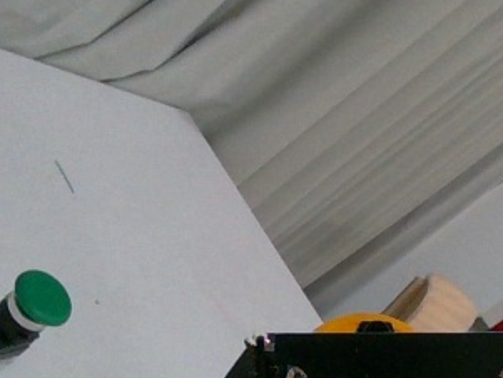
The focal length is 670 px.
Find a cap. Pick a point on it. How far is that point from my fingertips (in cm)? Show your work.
Where the fingertips would meet: pixel (380, 348), depth ≈ 10.2 cm
Cap: pixel (44, 300), depth ≈ 38.9 cm
Ahead = object depth − fingertip depth = 38.9 − 10.2 = 28.7 cm
Right of the fingertips ≈ -17.2 cm
Down from the fingertips ≈ 3.3 cm
Straight-line distance = √(ahead² + right² + down²) = √(28.7² + (-17.2)² + 3.3²) = 33.6 cm
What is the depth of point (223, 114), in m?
1.00
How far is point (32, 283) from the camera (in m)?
0.39
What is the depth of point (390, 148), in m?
1.32
